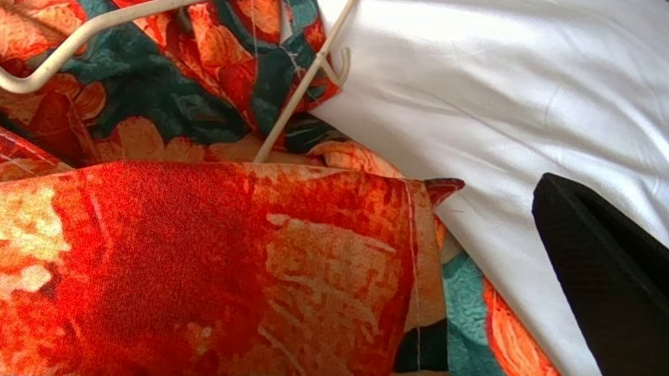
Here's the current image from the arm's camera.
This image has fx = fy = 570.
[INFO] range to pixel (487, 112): 0.319 m
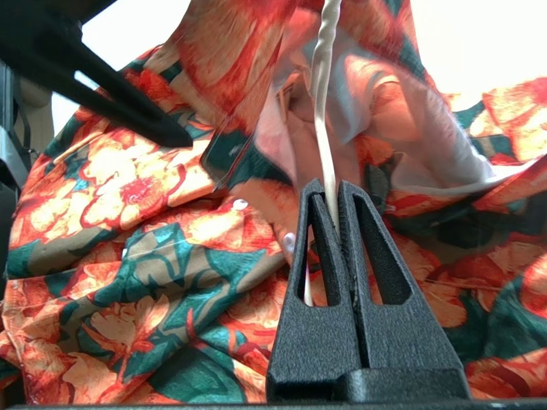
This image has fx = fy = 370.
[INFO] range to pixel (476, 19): 0.344 m
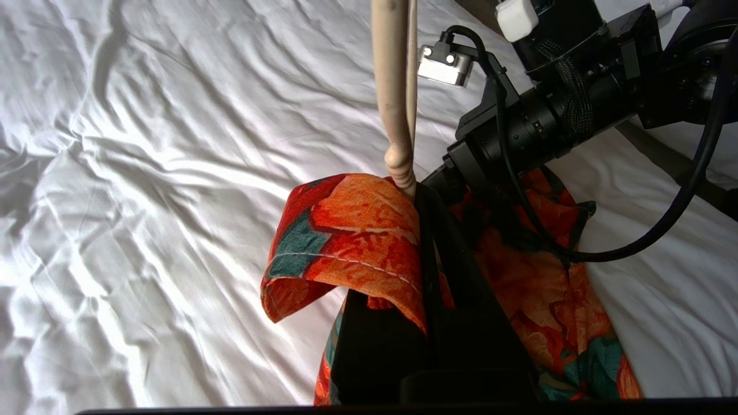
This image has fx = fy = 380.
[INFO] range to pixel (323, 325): 0.377 m
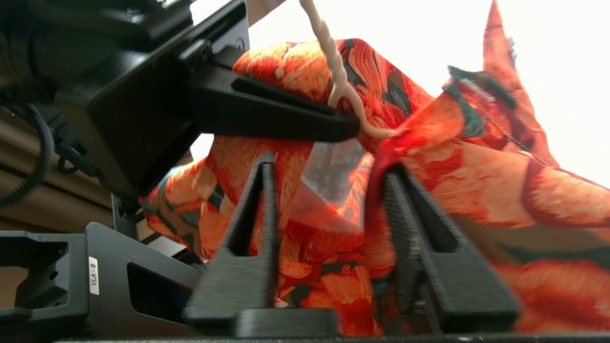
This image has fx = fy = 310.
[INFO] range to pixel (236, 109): 0.126 m
